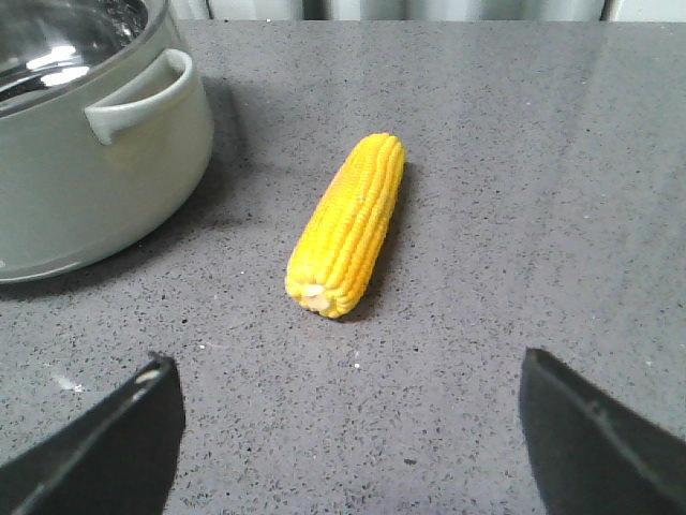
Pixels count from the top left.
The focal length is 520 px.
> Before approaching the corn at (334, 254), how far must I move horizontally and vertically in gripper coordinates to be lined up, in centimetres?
left 0.5 centimetres, down 4.2 centimetres
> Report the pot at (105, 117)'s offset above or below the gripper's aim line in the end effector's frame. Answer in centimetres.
up 3.5 centimetres
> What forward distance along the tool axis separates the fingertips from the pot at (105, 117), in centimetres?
approximately 19.8 centimetres
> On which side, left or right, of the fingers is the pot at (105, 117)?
left
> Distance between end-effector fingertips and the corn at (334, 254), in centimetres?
approximately 19.4 centimetres
